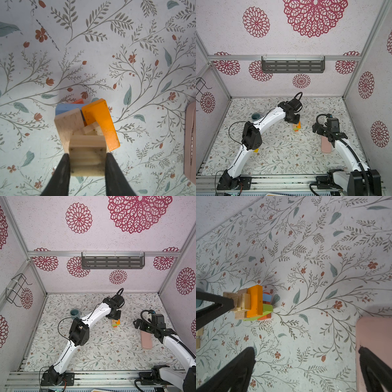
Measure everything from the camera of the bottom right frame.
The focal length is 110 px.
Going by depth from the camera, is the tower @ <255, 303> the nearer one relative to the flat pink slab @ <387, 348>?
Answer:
nope
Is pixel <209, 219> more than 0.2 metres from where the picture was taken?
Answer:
yep
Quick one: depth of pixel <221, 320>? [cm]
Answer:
37.0 centimetres
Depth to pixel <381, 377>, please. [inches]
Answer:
2.5 inches
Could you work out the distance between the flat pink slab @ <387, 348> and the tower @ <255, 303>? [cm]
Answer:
22.1 centimetres
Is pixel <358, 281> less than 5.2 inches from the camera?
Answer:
nope
